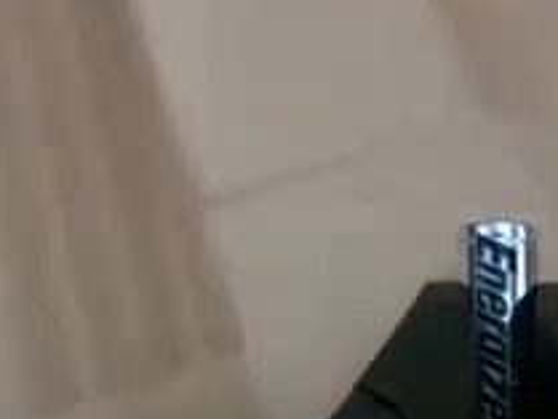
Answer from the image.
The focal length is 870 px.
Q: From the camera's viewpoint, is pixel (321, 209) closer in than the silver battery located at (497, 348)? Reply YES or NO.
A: NO
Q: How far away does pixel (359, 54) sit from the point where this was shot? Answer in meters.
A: approx. 0.130 m
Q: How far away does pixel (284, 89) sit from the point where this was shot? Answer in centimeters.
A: approx. 12.8 cm
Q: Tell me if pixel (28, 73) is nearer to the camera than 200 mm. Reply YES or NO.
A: YES
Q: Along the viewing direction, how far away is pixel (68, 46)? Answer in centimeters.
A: approx. 13.2 cm
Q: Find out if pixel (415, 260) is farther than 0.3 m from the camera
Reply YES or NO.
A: NO
